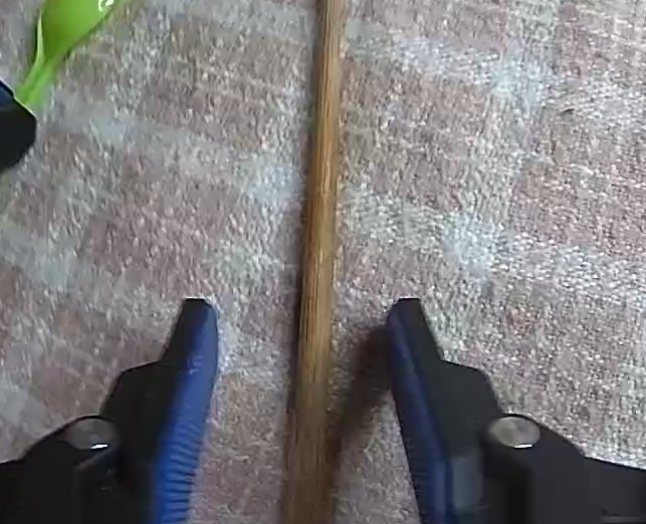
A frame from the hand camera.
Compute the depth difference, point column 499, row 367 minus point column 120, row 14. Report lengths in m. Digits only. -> -0.028
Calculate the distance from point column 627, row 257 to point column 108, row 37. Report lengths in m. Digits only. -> 0.144
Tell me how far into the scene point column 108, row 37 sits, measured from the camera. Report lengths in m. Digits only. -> 0.156
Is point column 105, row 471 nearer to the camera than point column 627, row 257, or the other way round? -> point column 105, row 471
